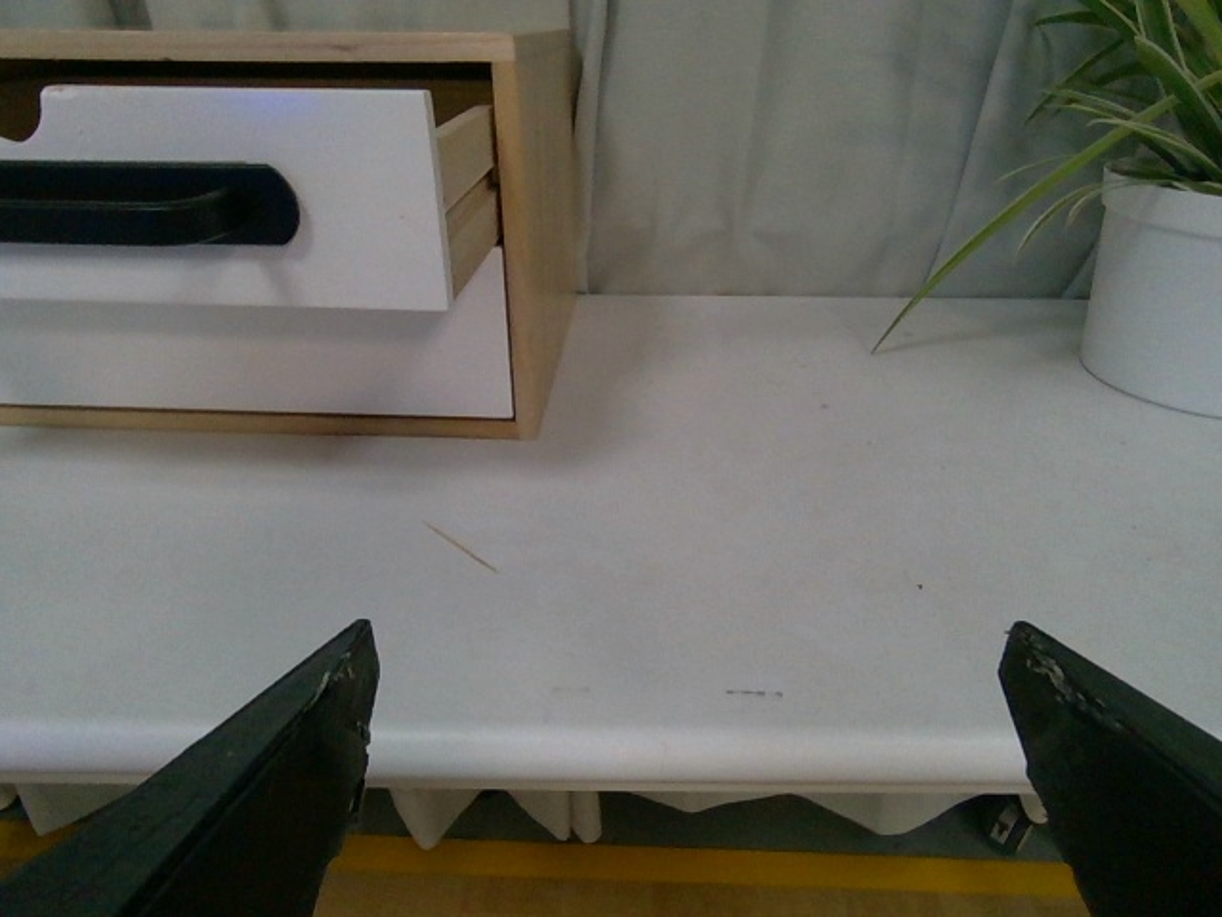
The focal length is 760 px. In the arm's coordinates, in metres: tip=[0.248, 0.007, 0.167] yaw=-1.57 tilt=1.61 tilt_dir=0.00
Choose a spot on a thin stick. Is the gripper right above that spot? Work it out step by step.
Thin stick: pixel (463, 547)
Spot straight below the gripper: below the picture
Error right in the picture ≈ -0.080 m
Error up in the picture ≈ 0.219 m
Picture right, in the arm's axes = (cos(yaw), sin(yaw)) = (cos(-1.57), sin(-1.57)) = (0.001, -1.000)
Picture up, in the arm's axes = (-sin(yaw), cos(yaw)) = (1.000, 0.001)
Move = error right × picture right + error up × picture up = -0.080 × (0.001, -1.000) + 0.219 × (1.000, 0.001) = (0.219, 0.080) m
Goal = tip + move = (0.248, 0.007) + (0.219, 0.080) = (0.467, 0.087) m
Distance to move = √(0.219² + 0.080²) = 0.233 m
Lined up (within 0.02 m)? 0.233 ≥ 0.02, so no
